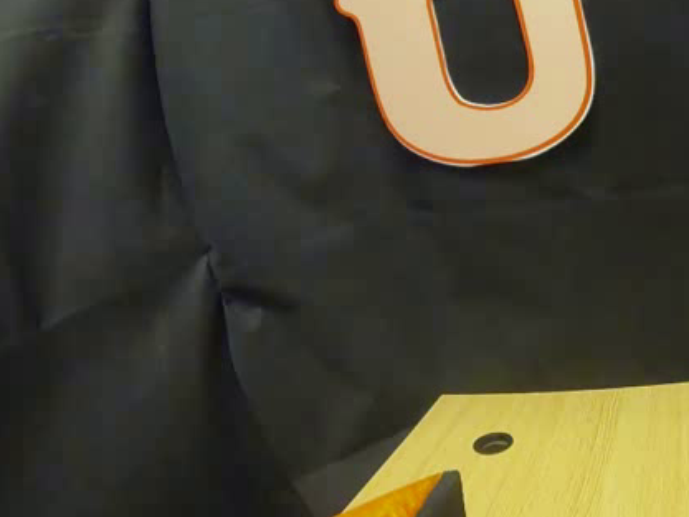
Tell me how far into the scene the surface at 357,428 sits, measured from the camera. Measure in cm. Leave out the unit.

74.5

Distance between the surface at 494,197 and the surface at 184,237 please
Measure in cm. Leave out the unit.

39.2

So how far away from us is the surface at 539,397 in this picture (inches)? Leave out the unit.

25.9

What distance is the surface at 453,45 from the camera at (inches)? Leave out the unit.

22.2

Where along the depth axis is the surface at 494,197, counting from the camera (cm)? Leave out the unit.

59.8

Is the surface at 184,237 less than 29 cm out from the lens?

nope

